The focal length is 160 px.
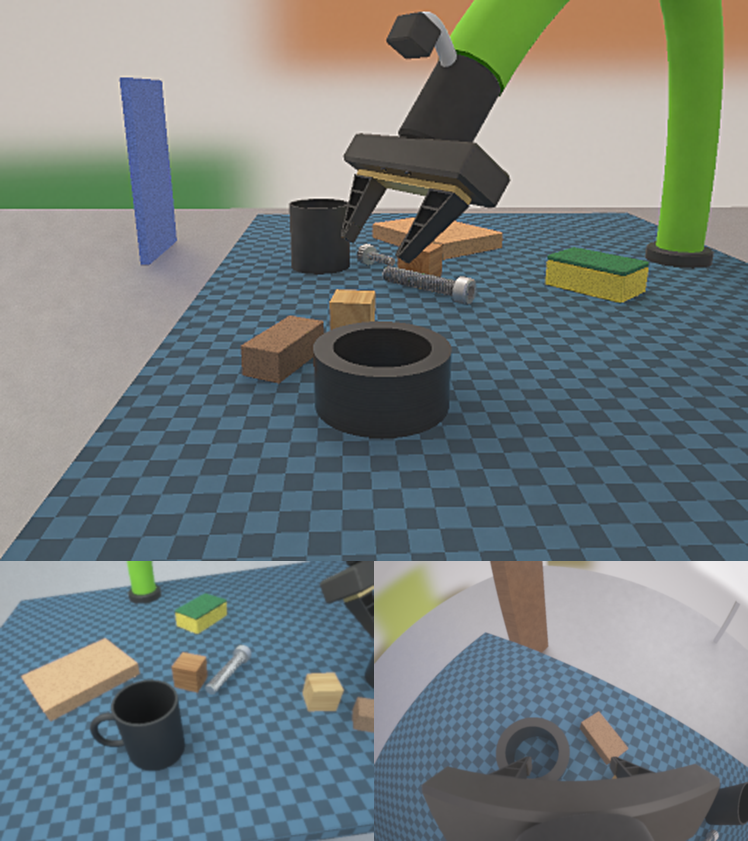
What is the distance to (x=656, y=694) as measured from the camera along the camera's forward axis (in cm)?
116.0

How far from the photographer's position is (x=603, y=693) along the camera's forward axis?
31.6 cm

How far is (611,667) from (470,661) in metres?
1.16

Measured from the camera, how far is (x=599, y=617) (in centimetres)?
176.7

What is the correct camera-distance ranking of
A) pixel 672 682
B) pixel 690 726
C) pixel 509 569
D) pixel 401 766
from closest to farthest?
pixel 401 766
pixel 509 569
pixel 690 726
pixel 672 682

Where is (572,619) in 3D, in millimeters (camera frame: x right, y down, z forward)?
(128, -967, 1719)

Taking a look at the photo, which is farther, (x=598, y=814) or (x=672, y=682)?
(x=672, y=682)

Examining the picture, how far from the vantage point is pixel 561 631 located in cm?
158.4

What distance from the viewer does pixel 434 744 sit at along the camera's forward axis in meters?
0.25

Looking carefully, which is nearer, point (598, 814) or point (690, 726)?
point (598, 814)

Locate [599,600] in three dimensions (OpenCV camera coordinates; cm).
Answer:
(60.1, -155.8, 207.3)

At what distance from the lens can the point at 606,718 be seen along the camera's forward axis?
0.29 m

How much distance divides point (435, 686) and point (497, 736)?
25.4 centimetres

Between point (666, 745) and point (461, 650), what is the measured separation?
1929mm

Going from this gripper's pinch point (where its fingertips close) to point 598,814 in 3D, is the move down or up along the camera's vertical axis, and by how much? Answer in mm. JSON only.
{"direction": "up", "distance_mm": 22}

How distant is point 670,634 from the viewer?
1.67m

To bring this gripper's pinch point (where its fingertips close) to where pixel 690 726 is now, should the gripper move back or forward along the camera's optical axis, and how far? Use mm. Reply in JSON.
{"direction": "forward", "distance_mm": 859}

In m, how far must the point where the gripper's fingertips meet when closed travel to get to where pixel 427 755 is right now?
0.31

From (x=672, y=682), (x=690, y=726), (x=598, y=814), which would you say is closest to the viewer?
(x=598, y=814)

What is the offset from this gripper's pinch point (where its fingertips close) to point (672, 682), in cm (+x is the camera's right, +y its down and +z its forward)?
(103.4, -23.8, 109.4)

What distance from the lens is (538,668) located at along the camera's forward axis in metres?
0.35

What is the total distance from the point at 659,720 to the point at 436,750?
46.2 cm

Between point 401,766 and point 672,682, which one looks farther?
point 672,682

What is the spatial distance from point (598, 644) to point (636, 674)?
48.2 centimetres

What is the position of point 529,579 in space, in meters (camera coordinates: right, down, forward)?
(-0.197, -0.769, 0.788)

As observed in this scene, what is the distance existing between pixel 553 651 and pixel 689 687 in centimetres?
138.6

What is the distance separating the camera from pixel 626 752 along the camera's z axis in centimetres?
25.2
